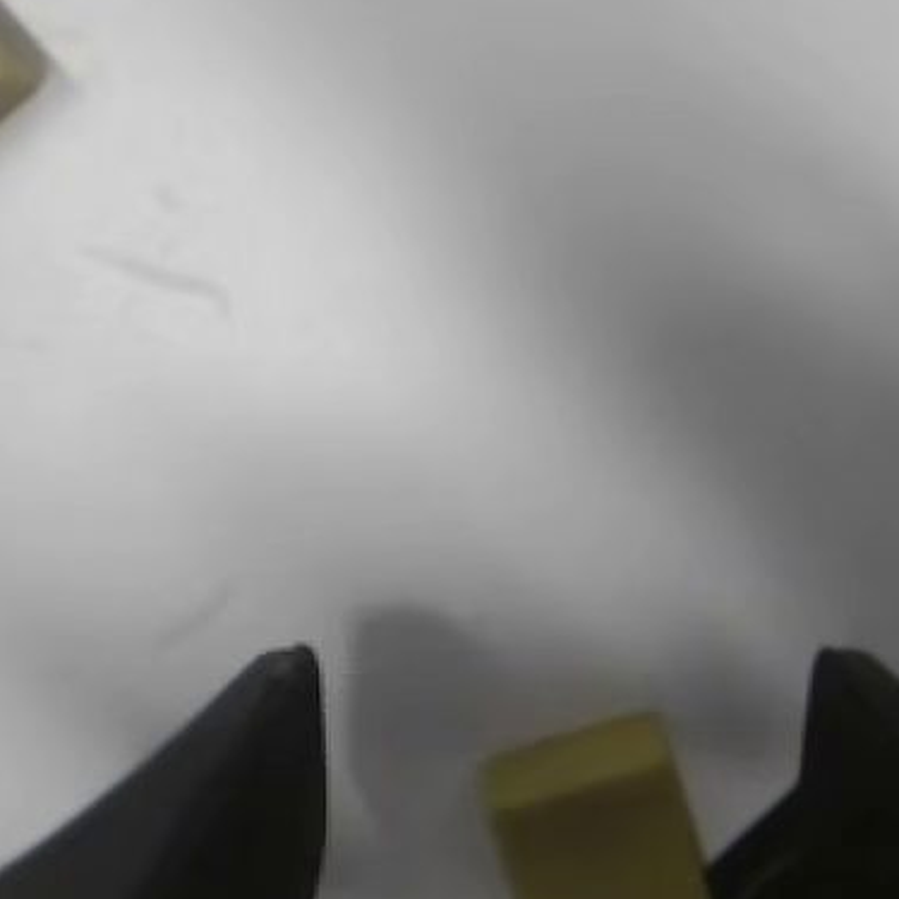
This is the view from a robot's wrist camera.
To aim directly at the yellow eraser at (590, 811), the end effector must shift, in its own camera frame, down.
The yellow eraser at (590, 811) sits 13 cm from the camera.
